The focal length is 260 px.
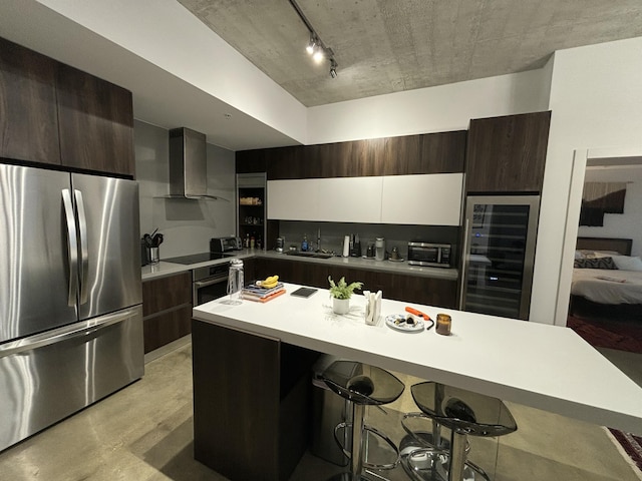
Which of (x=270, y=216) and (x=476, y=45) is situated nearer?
(x=476, y=45)

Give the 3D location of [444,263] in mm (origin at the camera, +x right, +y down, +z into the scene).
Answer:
(1466, 267, 3086)

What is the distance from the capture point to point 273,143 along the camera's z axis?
367cm

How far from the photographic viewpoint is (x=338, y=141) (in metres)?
3.46

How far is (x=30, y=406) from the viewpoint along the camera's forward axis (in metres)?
1.63

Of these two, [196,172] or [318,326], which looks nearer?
[318,326]

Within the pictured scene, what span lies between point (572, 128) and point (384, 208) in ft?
5.95

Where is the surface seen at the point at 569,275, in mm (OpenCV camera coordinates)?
(2293, 320, 2408)

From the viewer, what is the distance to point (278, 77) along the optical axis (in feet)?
9.29

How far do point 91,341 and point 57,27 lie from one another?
1950 millimetres

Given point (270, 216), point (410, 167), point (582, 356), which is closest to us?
point (582, 356)

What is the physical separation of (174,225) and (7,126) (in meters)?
1.89

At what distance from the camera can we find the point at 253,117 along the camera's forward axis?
2.64 meters

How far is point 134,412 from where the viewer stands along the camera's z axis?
192 centimetres

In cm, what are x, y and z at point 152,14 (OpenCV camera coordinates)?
(-107, -144, 166)

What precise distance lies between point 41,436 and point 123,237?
53.5 inches

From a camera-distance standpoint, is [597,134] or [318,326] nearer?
[318,326]

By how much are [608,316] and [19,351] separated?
238 inches

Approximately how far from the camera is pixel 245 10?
1.87m

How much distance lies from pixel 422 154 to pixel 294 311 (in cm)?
240

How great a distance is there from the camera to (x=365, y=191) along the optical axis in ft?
10.8

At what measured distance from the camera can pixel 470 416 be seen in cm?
113

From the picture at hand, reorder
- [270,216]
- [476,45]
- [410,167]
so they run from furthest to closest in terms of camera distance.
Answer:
[270,216] > [410,167] > [476,45]
